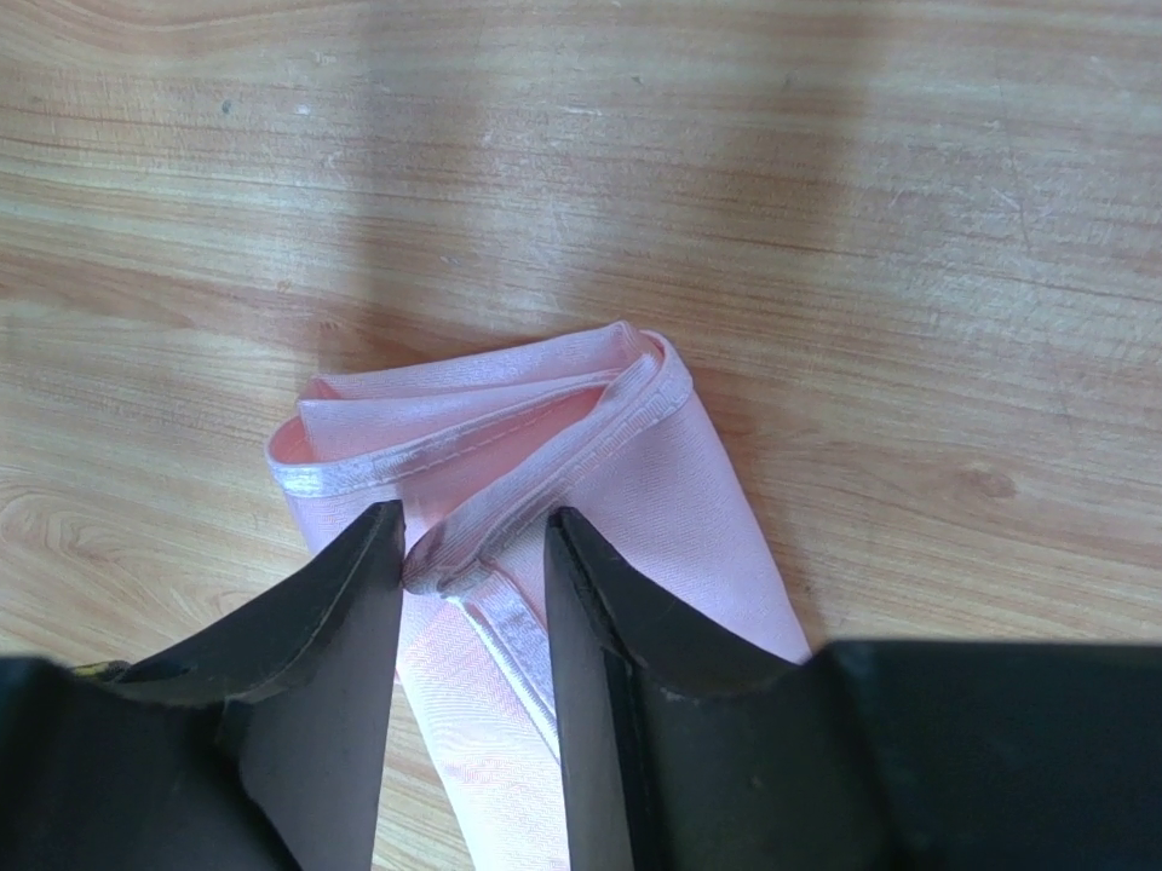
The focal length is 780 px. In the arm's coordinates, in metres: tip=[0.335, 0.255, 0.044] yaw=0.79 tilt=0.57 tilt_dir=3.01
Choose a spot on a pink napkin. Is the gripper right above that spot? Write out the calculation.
Pink napkin: pixel (496, 437)
Going straight down, the gripper lands at: (469, 522)
Gap right in the image ≈ 0.001 m
Gap up in the image ≈ 0.014 m
Image right, in the arm's axes = (cos(yaw), sin(yaw)) = (cos(0.79), sin(0.79)) = (0.704, 0.710)
Image up, in the arm's axes = (-sin(yaw), cos(yaw)) = (-0.710, 0.704)
Move = gap right × image right + gap up × image up = 0.001 × (0.704, 0.710) + 0.014 × (-0.710, 0.704) = (-0.009, 0.011) m
New position = tip + move = (0.335, 0.255) + (-0.009, 0.011) = (0.326, 0.266) m
Length of the move = √((-0.009)² + 0.011²) = 0.014 m
Lined up (within 0.02 m)? 0.014 < 0.02, so yes
